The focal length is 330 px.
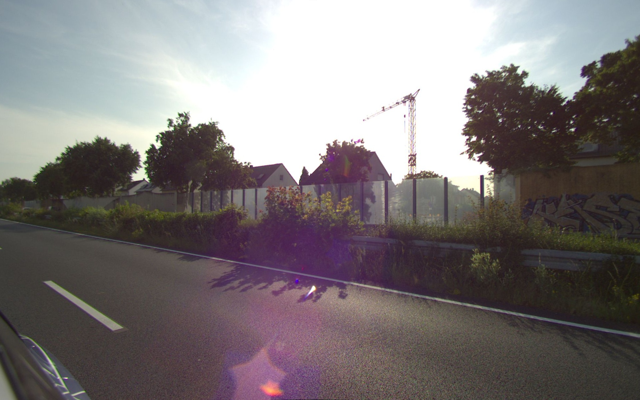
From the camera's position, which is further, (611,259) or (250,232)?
(250,232)

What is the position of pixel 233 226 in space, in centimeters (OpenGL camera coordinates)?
(-272, -90, -1113)

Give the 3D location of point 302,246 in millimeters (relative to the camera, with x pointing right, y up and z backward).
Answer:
(-348, -1244, -8983)

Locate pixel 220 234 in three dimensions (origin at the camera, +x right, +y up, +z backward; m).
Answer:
(-3.25, -1.18, -11.40)

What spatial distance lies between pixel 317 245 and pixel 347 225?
0.92 metres

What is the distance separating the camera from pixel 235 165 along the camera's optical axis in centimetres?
3985

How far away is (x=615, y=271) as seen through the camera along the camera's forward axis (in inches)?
190

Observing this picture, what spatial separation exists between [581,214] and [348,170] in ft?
53.7

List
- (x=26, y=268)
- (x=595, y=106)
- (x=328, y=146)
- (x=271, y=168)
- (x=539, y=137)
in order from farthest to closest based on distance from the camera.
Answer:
1. (x=271, y=168)
2. (x=328, y=146)
3. (x=539, y=137)
4. (x=595, y=106)
5. (x=26, y=268)

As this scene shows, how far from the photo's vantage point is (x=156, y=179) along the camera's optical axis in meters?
46.1

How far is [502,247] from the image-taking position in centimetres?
585

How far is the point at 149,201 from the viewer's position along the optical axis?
147ft

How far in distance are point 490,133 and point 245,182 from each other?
28.5 meters

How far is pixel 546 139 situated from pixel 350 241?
17.2 metres

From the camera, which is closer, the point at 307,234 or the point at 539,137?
the point at 307,234

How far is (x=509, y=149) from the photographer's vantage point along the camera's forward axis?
17969 mm

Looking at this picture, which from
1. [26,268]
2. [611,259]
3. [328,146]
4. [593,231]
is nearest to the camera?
[611,259]

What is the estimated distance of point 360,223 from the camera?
8.73m

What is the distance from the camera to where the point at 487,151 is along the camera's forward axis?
18327mm

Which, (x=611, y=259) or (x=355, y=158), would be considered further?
(x=355, y=158)

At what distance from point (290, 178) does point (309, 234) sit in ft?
196

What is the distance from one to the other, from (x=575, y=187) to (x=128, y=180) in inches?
3050

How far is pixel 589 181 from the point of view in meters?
14.5
